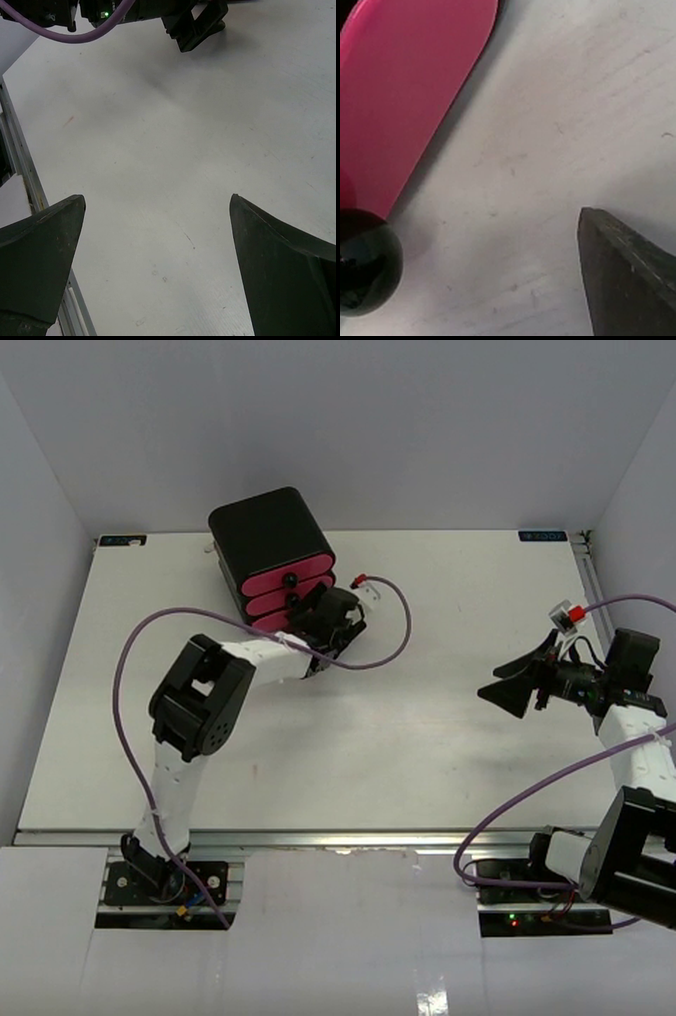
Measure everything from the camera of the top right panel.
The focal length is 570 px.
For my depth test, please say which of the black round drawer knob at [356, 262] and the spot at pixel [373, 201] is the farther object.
That would be the spot at pixel [373, 201].

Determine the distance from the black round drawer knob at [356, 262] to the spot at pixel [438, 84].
Best guess: 0.053 m.

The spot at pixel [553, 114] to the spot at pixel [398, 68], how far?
I get 0.046 m.

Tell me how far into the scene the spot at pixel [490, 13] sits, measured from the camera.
The camera is 0.151 m from the spot at pixel [490, 13].

